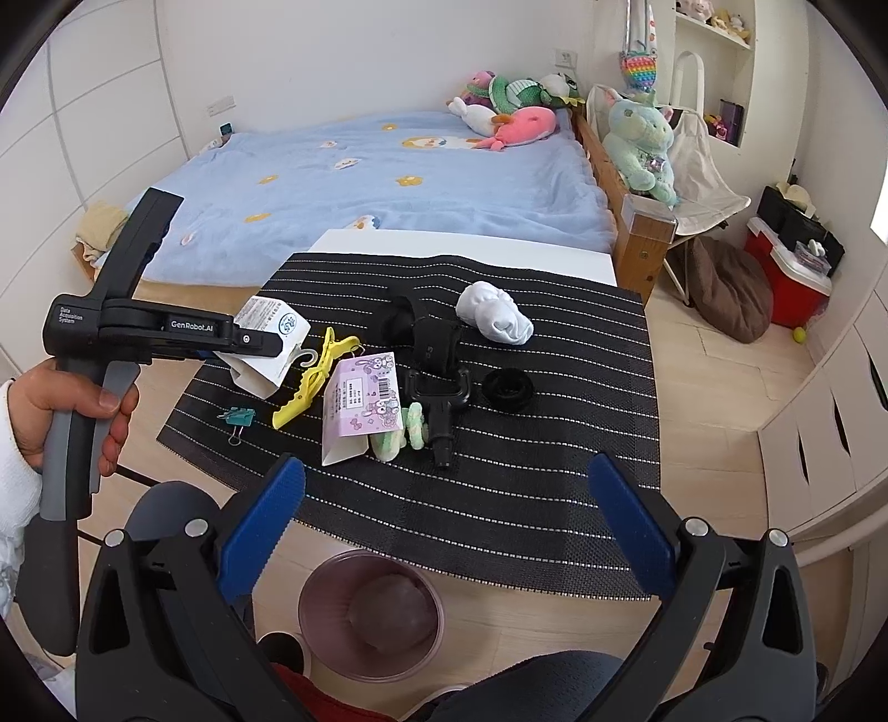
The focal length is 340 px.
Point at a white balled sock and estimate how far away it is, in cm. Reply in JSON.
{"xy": [485, 306], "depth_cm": 27.4}
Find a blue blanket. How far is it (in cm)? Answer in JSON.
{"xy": [263, 196], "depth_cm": 78.5}
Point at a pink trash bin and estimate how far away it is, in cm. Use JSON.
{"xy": [331, 587], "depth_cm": 44.8}
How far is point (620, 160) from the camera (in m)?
0.827
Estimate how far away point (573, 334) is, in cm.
29.0
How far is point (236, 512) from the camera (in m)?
0.069
